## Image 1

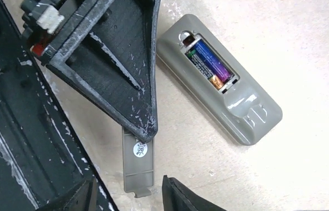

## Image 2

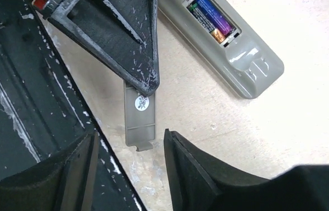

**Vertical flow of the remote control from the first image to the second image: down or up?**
up

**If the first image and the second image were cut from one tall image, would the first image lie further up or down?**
up

